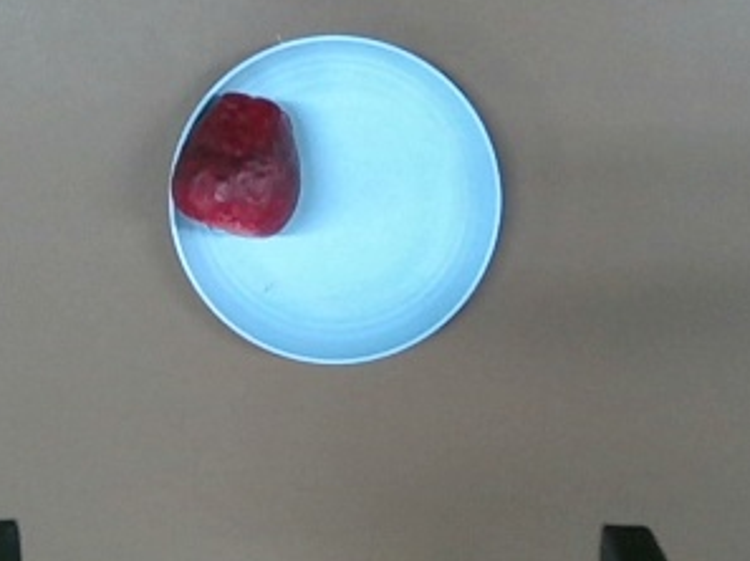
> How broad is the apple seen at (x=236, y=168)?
Approx. 6.3 centimeters
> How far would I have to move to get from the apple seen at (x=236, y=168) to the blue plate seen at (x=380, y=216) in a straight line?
Approx. 12.2 centimeters
